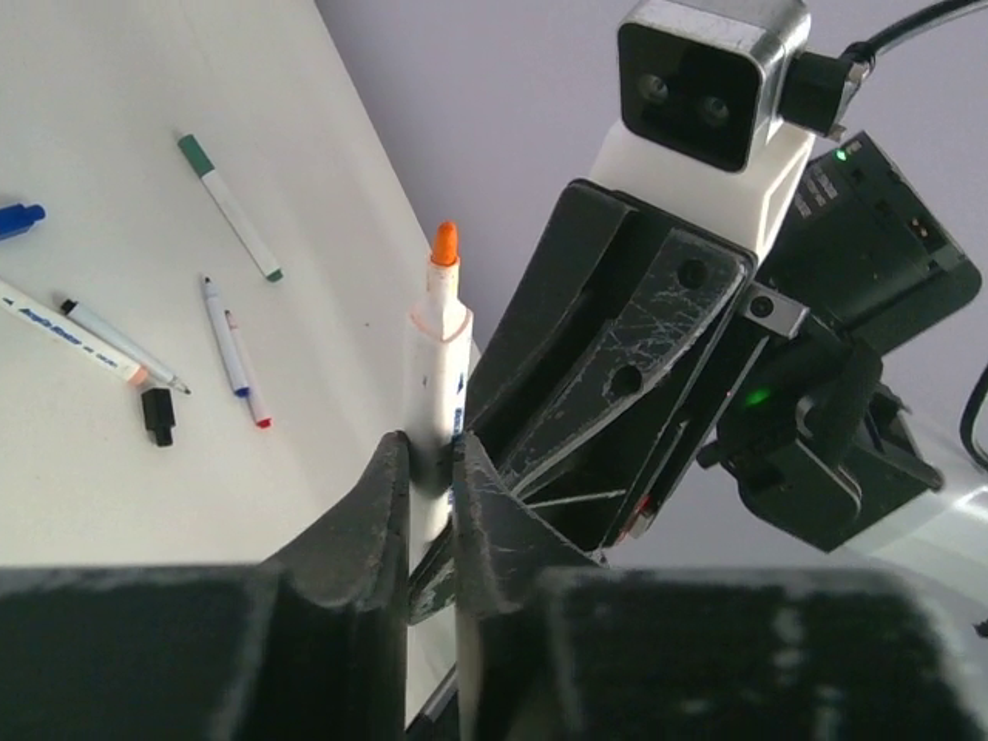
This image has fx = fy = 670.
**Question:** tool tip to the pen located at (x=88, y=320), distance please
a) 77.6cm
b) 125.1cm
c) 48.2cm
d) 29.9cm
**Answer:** d) 29.9cm

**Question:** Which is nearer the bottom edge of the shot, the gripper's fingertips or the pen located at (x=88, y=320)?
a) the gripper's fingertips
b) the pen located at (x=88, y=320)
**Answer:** a) the gripper's fingertips

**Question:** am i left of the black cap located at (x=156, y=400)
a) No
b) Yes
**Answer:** a) No

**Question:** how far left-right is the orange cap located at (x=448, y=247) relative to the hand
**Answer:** 0.3cm to the right

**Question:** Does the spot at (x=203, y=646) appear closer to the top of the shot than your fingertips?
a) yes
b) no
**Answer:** b) no

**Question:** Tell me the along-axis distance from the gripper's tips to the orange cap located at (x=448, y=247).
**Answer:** 0.9cm

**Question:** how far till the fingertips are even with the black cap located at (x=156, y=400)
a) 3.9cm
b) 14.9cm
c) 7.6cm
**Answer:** b) 14.9cm

